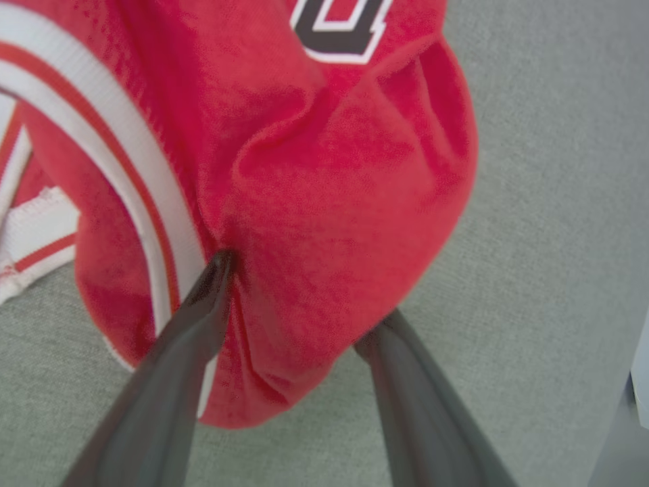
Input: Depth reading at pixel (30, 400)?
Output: 3.9 inches.
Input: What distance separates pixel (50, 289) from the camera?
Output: 3.8 inches.
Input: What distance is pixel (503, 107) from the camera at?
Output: 6.9 inches.
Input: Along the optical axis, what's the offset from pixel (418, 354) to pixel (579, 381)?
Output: 6.0 inches.
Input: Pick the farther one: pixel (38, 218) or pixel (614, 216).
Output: Pixel (614, 216).
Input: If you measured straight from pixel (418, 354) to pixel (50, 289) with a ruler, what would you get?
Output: 4.4 inches.
